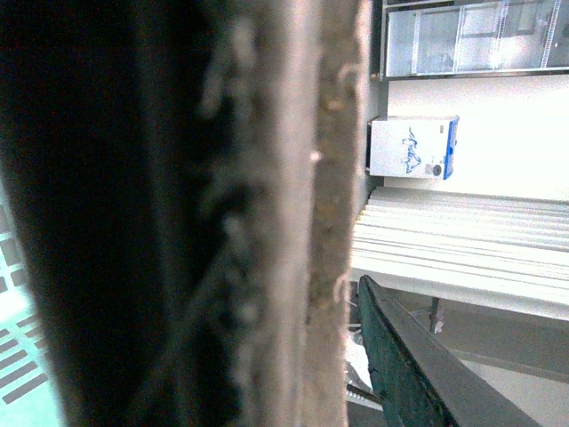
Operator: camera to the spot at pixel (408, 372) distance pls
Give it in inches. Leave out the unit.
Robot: 3
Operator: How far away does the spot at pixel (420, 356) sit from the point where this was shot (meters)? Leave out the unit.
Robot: 0.07
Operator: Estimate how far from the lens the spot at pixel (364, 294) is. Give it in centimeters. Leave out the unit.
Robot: 10
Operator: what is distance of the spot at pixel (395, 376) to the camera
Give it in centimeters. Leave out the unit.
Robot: 8
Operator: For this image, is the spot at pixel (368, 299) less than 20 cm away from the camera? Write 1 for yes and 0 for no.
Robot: 1
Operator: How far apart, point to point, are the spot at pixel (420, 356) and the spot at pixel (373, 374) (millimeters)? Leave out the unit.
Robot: 23
